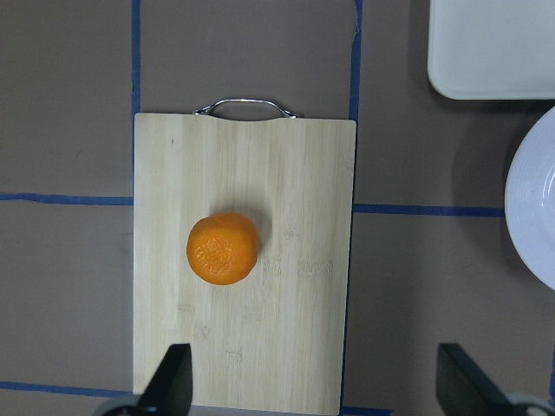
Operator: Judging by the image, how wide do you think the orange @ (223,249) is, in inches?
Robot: ~2.7 in
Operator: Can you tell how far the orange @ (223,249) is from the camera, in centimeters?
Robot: ~38.0 cm
